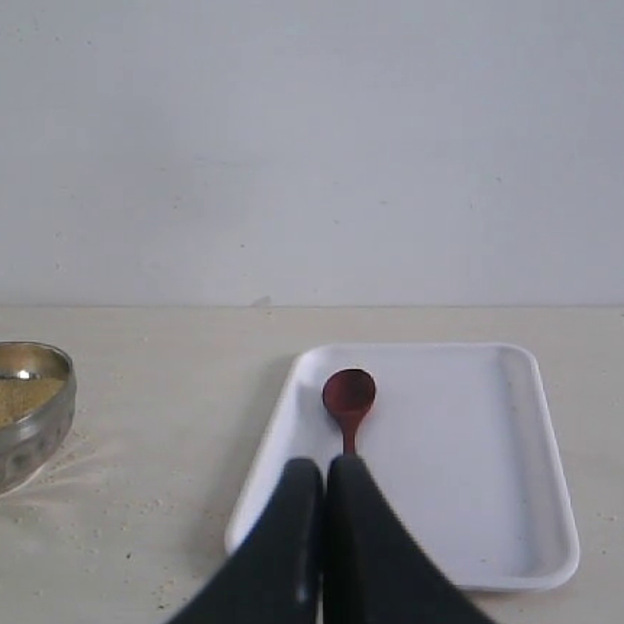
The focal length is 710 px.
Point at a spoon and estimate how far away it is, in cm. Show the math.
Location: (349, 391)
Edge pixels: (323, 401), (364, 415)
Span in pixels = √((364 - 323)² + (415 - 401)²) = 43 px
True span ≈ 3.3 cm
Depth = focal length · true span / span in pixels = 710 · 3.3 / 43 = 54.5 cm
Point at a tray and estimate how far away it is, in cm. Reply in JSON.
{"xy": [468, 469], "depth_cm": 46.6}
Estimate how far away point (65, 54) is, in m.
0.632
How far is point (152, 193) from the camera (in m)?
0.686
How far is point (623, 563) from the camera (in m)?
0.385
